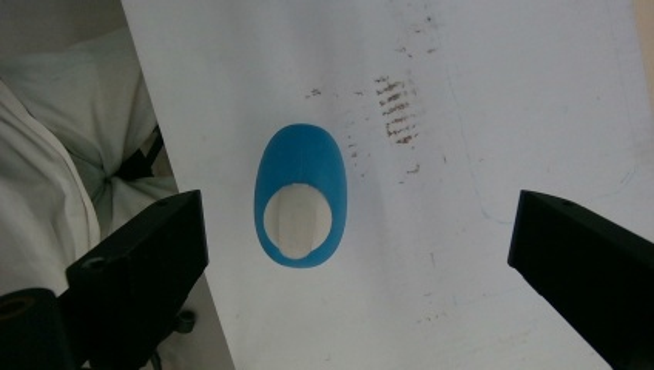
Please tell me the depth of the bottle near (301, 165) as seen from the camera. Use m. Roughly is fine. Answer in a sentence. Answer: The photo places the bottle near (301, 165) at a depth of 0.18m.
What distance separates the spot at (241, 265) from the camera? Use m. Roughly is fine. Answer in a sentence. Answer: The z-distance from the camera to the spot at (241, 265) is 0.35m.
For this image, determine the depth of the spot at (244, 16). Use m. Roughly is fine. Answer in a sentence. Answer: The range from the camera to the spot at (244, 16) is 0.33m.
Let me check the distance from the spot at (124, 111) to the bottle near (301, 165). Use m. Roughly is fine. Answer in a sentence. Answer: Taking depth into account, the spot at (124, 111) and the bottle near (301, 165) are 0.43m apart.
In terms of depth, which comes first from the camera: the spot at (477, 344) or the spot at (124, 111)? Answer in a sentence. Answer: Of the spot at (477, 344) and the spot at (124, 111), nearest the camera position is the spot at (477, 344).
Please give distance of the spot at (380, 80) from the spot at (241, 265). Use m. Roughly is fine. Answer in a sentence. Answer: In the real scene, the spot at (380, 80) and the spot at (241, 265) are separated by 0.24m, point to point.
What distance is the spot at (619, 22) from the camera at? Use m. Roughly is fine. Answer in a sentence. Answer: The scene depth at the spot at (619, 22) is 0.34m.
